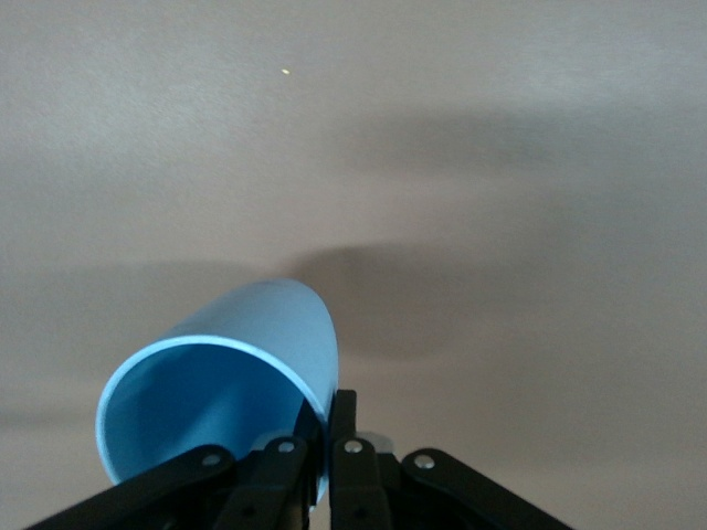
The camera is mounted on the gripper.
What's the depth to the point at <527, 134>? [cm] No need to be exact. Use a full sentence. From the lens, the point at <527, 134> is about 25 centimetres away.
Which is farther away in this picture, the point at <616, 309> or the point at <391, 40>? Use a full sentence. Measured from the camera, the farther of the point at <616, 309> and the point at <391, 40> is the point at <616, 309>.
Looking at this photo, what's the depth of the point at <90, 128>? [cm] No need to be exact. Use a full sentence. The point at <90, 128> lies at roughly 24 centimetres from the camera.
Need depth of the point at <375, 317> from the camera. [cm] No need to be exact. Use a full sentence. Looking through the camera, the point at <375, 317> is about 28 centimetres away.
